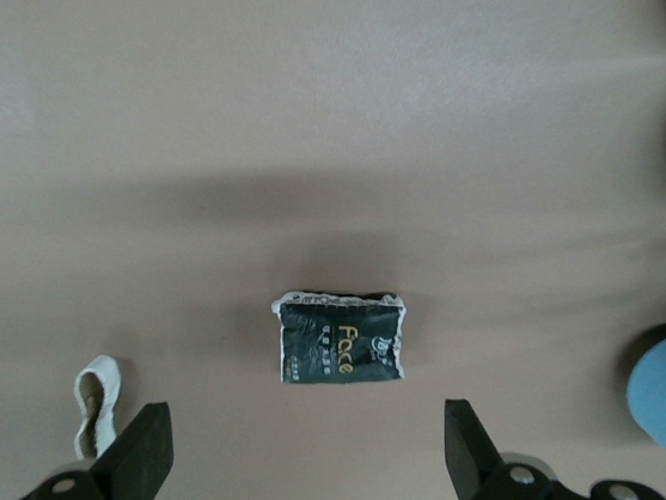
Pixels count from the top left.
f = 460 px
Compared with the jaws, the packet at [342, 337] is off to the right.
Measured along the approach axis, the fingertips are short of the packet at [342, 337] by 105mm.
